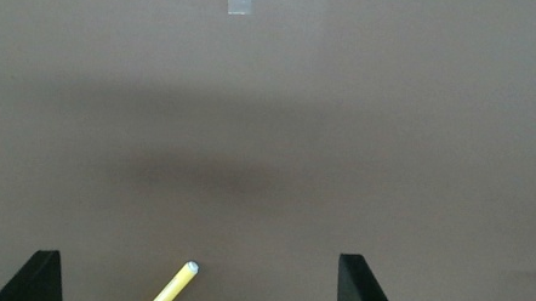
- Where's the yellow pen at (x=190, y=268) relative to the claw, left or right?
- Left
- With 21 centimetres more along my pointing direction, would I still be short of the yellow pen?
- Yes
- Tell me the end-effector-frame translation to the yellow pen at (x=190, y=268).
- Left 3.4 centimetres; down 17.1 centimetres; forward 34.0 centimetres
